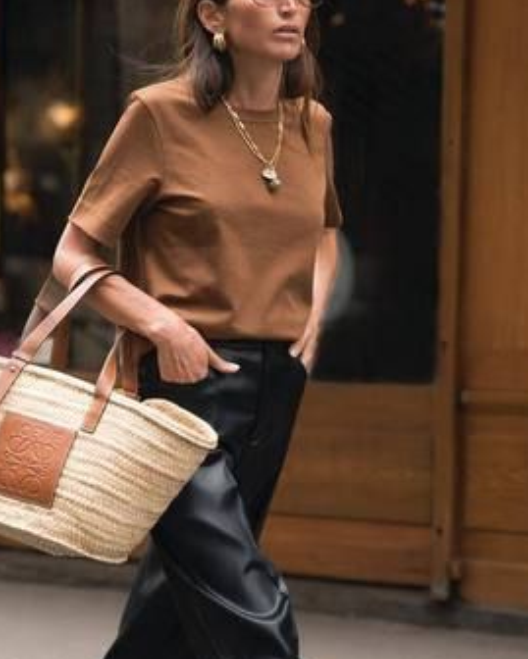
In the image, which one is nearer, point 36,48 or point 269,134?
point 269,134

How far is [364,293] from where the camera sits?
27.4ft

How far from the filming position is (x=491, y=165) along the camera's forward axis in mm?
7947

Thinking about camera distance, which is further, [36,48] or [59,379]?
[36,48]

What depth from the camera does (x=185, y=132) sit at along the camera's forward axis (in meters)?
4.34

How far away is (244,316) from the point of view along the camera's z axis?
14.2 feet

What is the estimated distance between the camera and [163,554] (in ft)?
14.4

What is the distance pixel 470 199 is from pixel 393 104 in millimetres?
530

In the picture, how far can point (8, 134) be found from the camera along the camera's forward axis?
30.4ft

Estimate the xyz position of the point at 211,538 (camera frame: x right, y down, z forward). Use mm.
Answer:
(-100, 394, 4289)

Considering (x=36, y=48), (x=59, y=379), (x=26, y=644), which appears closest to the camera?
(x=59, y=379)

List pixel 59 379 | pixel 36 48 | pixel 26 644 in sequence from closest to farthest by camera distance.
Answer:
1. pixel 59 379
2. pixel 26 644
3. pixel 36 48

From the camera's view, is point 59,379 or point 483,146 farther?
point 483,146

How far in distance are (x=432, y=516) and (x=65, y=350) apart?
5.79 ft

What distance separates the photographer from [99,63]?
9.08 meters

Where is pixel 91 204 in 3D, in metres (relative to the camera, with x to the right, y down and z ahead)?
(-0.33, -0.24, 4.39)

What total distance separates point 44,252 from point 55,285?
479 cm

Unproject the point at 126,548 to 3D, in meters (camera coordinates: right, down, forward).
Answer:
(-0.25, 0.40, 4.21)

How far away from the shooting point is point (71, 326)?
9117 mm

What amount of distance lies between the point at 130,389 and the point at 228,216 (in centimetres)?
39

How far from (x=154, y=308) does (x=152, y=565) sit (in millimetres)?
591

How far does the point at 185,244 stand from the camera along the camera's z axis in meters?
4.36

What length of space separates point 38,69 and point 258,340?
502cm
